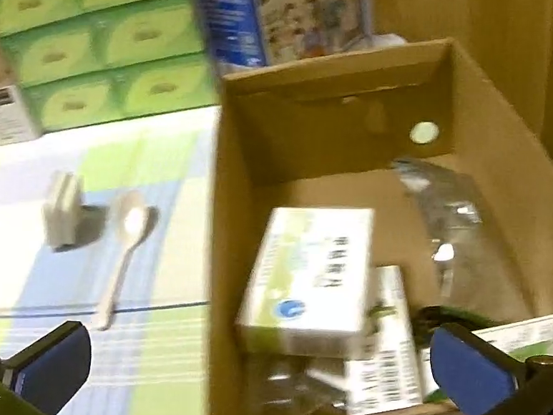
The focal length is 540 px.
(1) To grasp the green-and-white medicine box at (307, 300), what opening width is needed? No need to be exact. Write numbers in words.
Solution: seven centimetres
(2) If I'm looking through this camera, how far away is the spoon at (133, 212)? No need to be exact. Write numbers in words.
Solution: fifty-six centimetres
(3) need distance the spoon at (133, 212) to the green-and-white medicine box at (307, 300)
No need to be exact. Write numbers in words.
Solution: twenty-nine centimetres
